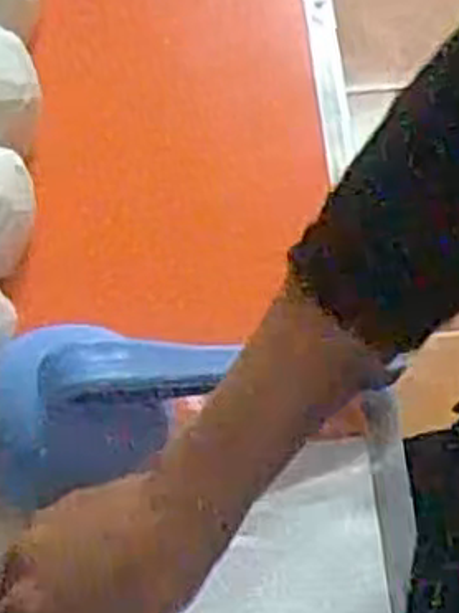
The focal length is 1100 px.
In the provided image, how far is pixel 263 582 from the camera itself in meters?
0.487

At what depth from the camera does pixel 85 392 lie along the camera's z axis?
0.484 m

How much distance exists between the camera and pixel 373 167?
402 mm

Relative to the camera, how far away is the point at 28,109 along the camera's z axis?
0.606 m

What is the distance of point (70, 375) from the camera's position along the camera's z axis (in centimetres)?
48.2

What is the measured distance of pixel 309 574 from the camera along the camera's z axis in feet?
1.599

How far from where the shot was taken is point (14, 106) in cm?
59.9

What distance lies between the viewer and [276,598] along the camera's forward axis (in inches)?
19.15

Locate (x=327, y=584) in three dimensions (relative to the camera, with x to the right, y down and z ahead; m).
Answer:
(0.043, 0.121, 0.485)

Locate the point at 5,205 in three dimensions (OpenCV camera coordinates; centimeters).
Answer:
(-11.6, -5.2, 56.6)

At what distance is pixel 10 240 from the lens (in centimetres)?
57.2
